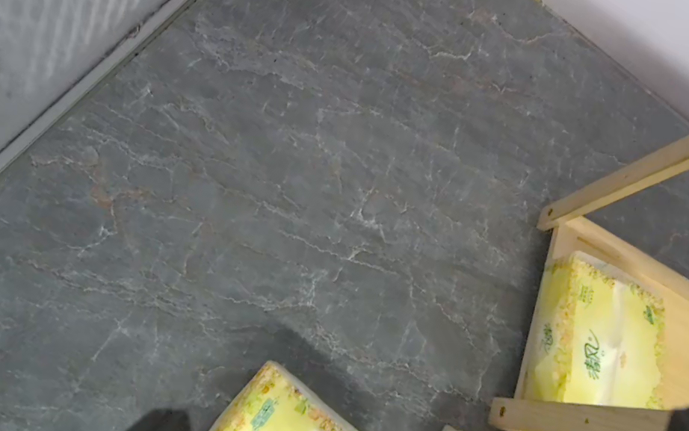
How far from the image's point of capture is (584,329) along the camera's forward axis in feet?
1.180

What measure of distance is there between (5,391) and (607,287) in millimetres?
405

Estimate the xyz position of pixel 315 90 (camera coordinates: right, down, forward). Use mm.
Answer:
(-22, -102, 430)

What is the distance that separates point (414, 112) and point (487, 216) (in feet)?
0.360

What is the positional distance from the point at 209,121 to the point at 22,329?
0.170 m

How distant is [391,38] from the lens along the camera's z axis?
0.461 m

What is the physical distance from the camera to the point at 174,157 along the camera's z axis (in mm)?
394

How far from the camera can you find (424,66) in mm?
461

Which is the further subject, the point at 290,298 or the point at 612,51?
the point at 612,51

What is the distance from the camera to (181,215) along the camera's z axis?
386 mm

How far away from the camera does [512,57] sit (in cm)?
48.9

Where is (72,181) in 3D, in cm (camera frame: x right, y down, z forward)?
(-18.4, -2.6, 38.0)

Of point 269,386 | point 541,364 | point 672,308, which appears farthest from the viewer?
point 672,308

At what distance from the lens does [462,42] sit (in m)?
0.479

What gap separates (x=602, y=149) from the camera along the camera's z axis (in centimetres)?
48.7

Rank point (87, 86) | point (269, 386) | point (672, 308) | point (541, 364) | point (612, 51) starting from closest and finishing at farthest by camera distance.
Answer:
point (269, 386) → point (541, 364) → point (87, 86) → point (672, 308) → point (612, 51)

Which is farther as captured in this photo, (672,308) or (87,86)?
(672,308)

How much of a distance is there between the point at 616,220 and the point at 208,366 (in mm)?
380

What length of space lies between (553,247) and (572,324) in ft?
0.256

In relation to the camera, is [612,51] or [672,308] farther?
[612,51]

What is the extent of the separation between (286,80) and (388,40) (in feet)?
0.348

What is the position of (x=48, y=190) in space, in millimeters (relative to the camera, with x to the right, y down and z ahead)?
(-197, -19, 376)

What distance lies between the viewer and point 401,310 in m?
0.401
